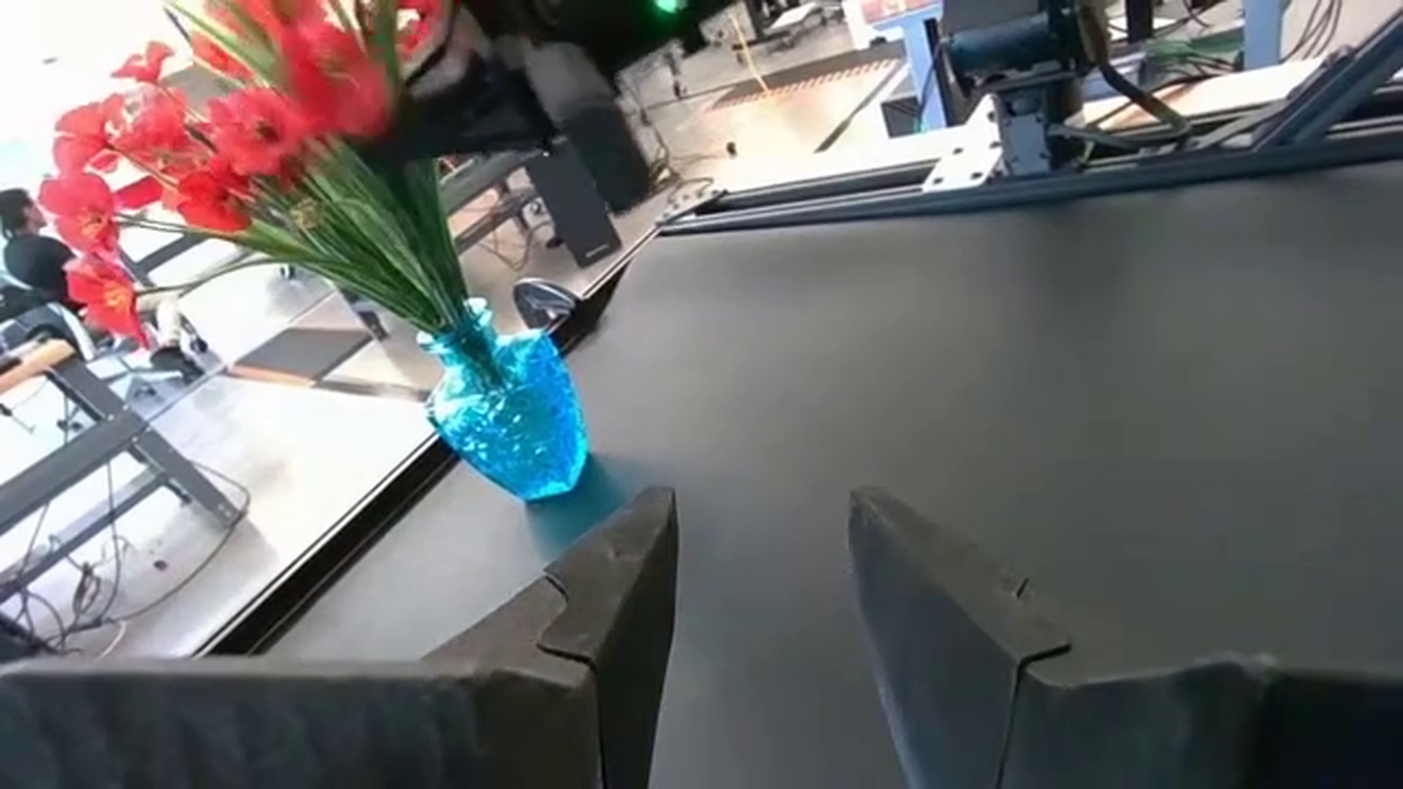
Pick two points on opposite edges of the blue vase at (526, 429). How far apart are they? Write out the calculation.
Real size ≈ 12.2 cm
Edges: (453, 331), (571, 489)
Size in pixels = √((571 − 453)² + (489 − 331)²) = 197 px
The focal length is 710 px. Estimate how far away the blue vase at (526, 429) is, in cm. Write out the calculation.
Depth = focal length × real size ÷ size in pixels = 710 × 12.2 ÷ 197 = 44.0 cm
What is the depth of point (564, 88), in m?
0.238
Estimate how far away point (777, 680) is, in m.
0.293
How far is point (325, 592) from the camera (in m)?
0.481
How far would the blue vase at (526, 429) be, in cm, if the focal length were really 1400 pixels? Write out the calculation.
Depth = focal length × real size ÷ size in pixels = 1400 × 12.2 ÷ 197 = 86.7 cm
